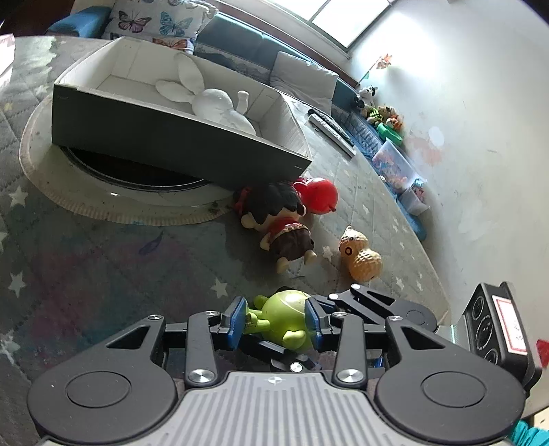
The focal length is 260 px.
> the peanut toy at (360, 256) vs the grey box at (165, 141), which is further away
the peanut toy
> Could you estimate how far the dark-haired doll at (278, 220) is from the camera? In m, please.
0.230 m
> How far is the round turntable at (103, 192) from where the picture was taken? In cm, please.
17.7 cm
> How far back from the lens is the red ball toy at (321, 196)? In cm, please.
30.7 cm
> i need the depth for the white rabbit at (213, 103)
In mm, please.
274 mm
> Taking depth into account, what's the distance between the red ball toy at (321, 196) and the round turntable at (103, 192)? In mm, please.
240 mm
